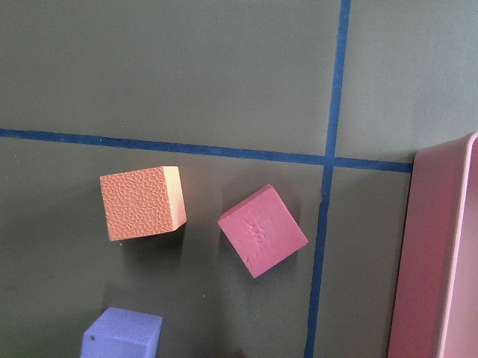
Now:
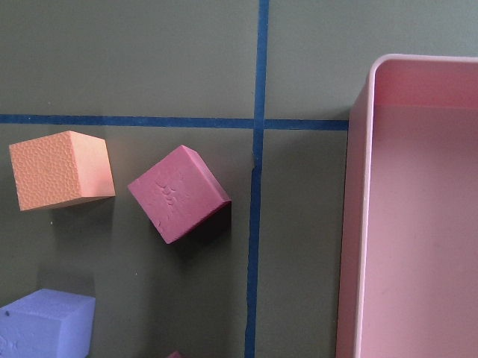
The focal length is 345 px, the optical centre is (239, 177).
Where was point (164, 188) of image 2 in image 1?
[253, 226]
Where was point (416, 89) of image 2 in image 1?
out of view
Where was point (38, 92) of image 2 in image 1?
[110, 114]
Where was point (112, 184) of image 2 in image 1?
[184, 211]
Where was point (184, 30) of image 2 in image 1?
[262, 65]
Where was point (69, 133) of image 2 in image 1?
[162, 169]
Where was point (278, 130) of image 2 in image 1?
[347, 168]
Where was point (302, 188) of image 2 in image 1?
[365, 224]
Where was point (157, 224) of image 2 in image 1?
[245, 260]
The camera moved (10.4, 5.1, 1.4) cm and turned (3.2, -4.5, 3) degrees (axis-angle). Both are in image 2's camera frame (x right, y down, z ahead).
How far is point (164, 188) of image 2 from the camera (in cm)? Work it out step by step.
In image 1: (253, 226)
Lens distortion: small
Without the rotation = (253, 226) rotated by (-3.2, 4.5, -3) degrees = (284, 245)
Shift in x = 284 - 164 = 120 px
Pixels from centre = 284 - 239 = 45 px
Depth = (focal length * move right - pixels from centre * move ahead) / shift = (345 * 10.4 - 45 * 1.4) / 120 = (3588 - 63) / 120 = 3525 / 120 = 29.4 cm
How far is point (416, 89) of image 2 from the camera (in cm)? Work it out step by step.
In image 1: out of view, so can't triangulate
Estimated depth ≈ 28.8 cm
